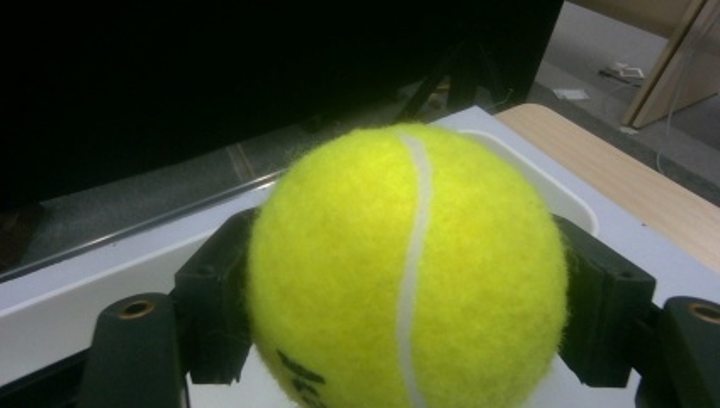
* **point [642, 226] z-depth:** 0.29 m
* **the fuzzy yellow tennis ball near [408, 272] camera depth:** 0.05 m
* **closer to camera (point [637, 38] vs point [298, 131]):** point [298, 131]
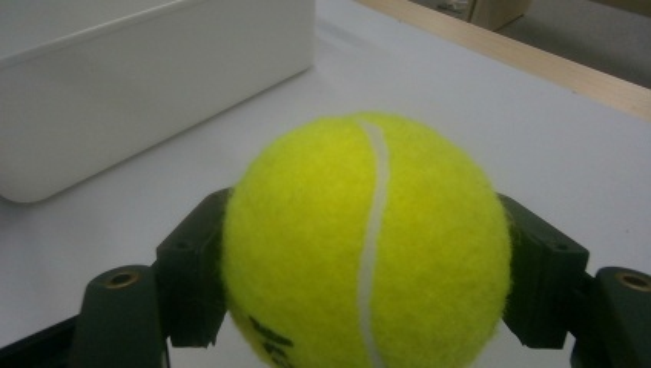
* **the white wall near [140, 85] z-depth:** 0.22 m
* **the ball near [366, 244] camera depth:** 0.05 m
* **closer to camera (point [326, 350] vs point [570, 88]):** point [326, 350]
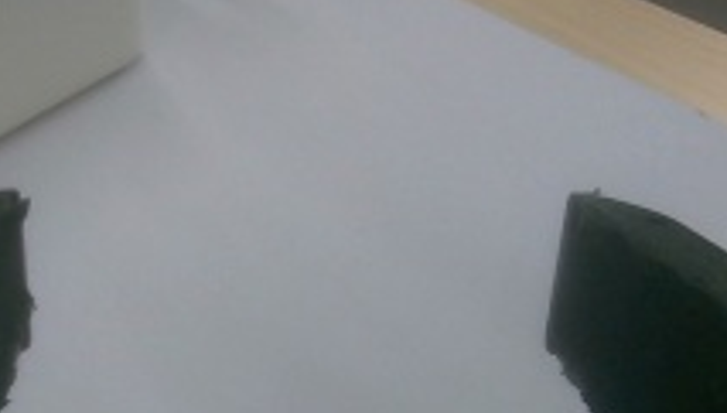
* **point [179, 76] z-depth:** 0.32 m
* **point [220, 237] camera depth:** 0.27 m
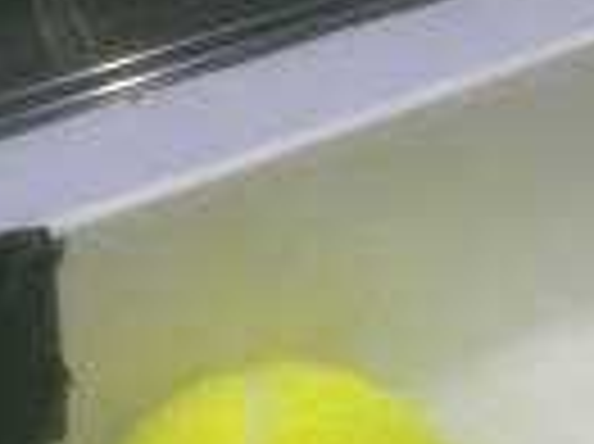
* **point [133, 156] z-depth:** 0.27 m
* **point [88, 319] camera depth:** 0.16 m
